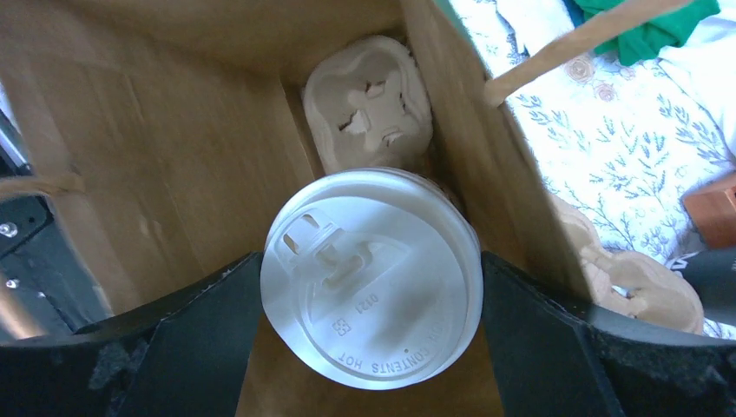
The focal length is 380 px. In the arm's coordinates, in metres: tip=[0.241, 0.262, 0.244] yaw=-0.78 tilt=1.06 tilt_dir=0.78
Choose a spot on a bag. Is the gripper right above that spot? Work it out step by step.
Bag: at (95, 87)
Spot straight below the gripper: (369, 259)
Error right in the picture ≈ -0.104 m
Error up in the picture ≈ 0.063 m
Picture right, in the arm's axes = (cos(yaw), sin(yaw)) = (cos(-0.78), sin(-0.78)) = (0.711, -0.703)
Picture up, in the arm's axes = (-sin(yaw), cos(yaw)) = (0.703, 0.711)
Move = error right × picture right + error up × picture up = -0.104 × (0.711, -0.703) + 0.063 × (0.703, 0.711) = (-0.030, 0.118) m
Goal = tip + move = (0.241, 0.262) + (-0.030, 0.118) = (0.211, 0.380) m
Distance to move = √((-0.030)² + 0.118²) = 0.122 m
Lined up (within 0.02 m)? 0.122 ≥ 0.02, so no
